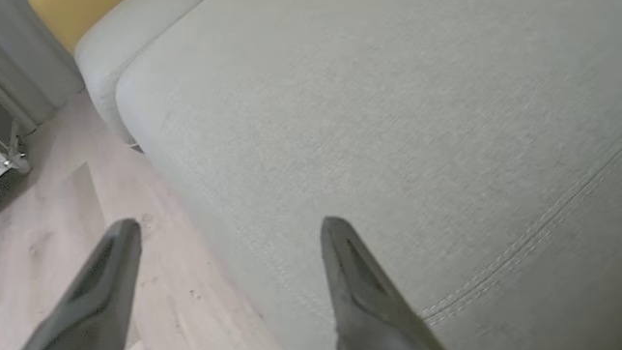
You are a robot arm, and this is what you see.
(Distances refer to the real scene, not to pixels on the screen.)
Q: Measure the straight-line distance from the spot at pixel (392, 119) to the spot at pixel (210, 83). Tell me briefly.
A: 367 millimeters
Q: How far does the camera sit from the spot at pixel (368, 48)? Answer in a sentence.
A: It's 509 millimeters away.
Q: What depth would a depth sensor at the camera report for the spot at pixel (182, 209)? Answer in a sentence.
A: The camera is 1176 millimeters from the spot at pixel (182, 209).
